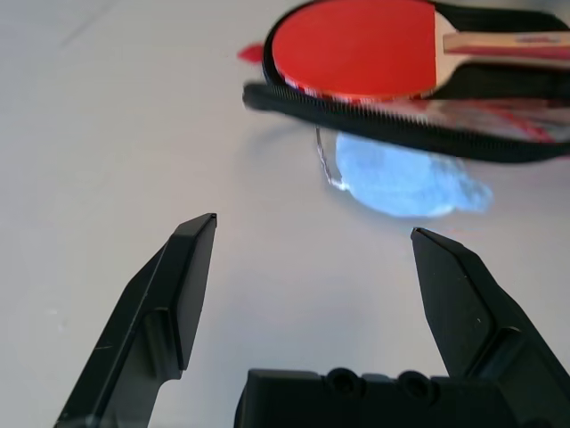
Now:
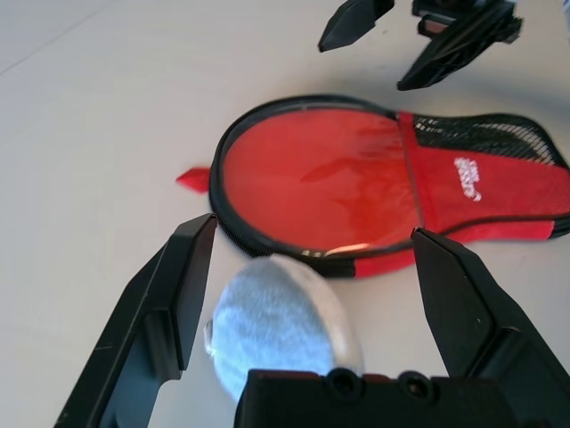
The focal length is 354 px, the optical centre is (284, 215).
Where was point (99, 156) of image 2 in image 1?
[228, 23]
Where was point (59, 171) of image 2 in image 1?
[198, 33]
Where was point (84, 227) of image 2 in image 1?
[219, 71]
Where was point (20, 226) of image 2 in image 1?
[174, 69]
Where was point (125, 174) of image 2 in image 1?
[248, 36]
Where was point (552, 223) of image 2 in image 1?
out of view
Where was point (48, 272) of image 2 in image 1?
[196, 98]
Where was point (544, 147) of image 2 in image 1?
out of view
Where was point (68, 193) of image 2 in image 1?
[206, 48]
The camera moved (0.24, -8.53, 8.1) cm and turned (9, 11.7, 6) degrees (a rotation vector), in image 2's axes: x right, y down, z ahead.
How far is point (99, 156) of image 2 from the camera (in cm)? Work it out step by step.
Same point in image 1: (228, 23)
Lens distortion: small
Without the rotation = (228, 23) rotated by (-9, -11.7, -6) degrees = (140, 91)
Shift in y = 91 - 156 = -65 px
Pixels from centre = 91 - 215 = -124 px
Depth = (focal length × move down - pixels from centre × move ahead) / shift = (354 × (-8.53) - (-124) × 8.1) / (-65) = (-3019.62 - (-1004.4)) / (-65) = -2015.22 / (-65) = 31.0 cm
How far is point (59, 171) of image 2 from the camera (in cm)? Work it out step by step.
Same point in image 1: (198, 33)
Lens distortion: small
Without the rotation = (198, 33) rotated by (-9, -11.7, -6) degrees = (108, 101)
Shift in y = 101 - 171 = -70 px
Pixels from centre = 101 - 215 = -114 px
Depth = (focal length × move down - pixels from centre × move ahead) / shift = (354 × (-8.53) - (-114) × 8.1) / (-70) = (-3019.62 - (-923.4)) / (-70) = -2096.22 / (-70) = 29.9 cm
